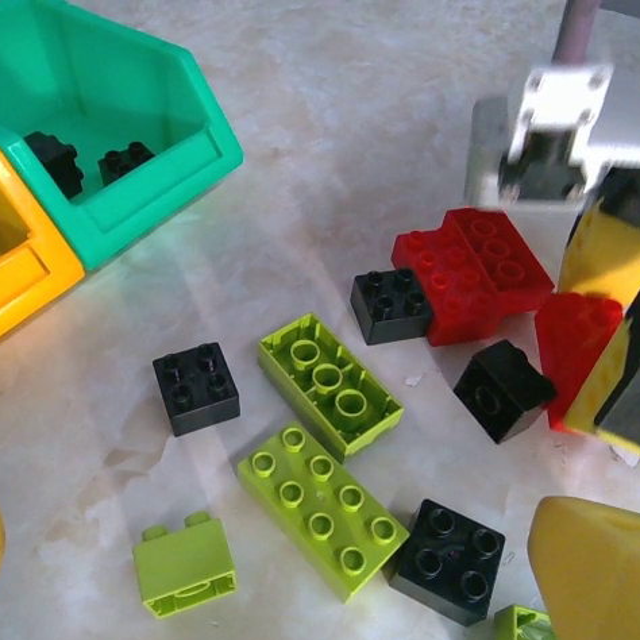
**Question:** left or right: which way must the small red plastic brick at (574, 324) be moved to line up with the gripper?
**Answer:** left

**Question:** If we drive the gripper forward 7.9 centimetres, do the fingertips go past the point where they'd be even with the small red plastic brick at (574, 324)? Reply YES or NO.
**Answer:** NO

